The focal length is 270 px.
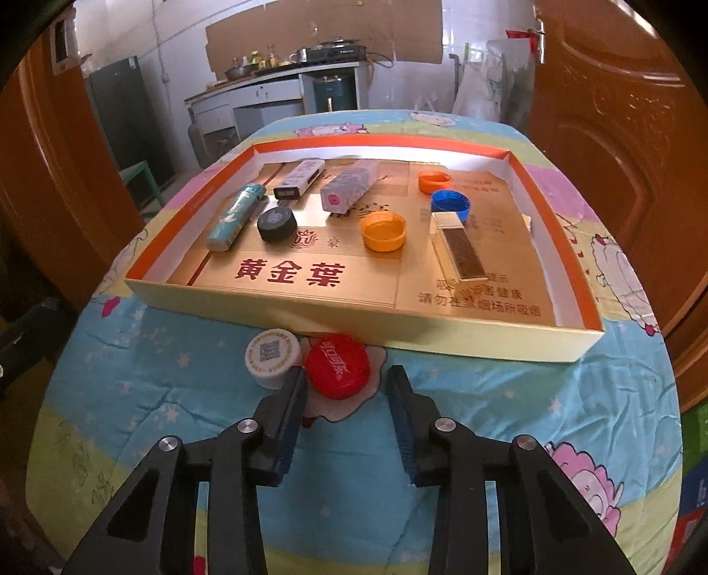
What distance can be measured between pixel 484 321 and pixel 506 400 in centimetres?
4.5

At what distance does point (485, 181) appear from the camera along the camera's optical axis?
0.230 m

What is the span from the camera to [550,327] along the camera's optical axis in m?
0.097

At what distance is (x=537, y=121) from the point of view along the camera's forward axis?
60.3cm

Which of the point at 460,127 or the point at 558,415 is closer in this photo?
the point at 558,415

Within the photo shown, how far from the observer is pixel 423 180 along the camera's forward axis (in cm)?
21.4

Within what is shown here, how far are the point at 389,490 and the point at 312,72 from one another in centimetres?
179.8

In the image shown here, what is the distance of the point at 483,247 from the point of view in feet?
0.564

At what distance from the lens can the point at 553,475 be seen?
4.7 cm

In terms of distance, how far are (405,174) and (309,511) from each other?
0.894 feet

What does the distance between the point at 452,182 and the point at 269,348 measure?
0.724 feet

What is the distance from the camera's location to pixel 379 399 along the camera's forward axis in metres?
0.120

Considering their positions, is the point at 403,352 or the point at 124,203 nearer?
the point at 403,352

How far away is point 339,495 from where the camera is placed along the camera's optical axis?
0.095m

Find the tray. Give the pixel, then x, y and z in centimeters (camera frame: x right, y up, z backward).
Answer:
[398, 329], at (2.2, -1.2, -12.1)

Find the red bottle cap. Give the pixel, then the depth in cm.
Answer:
[338,365], 12.0 cm

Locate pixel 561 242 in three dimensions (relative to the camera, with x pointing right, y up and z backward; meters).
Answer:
(0.141, 0.040, -0.138)

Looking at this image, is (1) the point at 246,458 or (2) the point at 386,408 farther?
(2) the point at 386,408

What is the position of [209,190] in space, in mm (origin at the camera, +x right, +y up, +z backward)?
(-138, 110, -228)

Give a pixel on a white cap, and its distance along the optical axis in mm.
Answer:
(272, 354), 128 mm
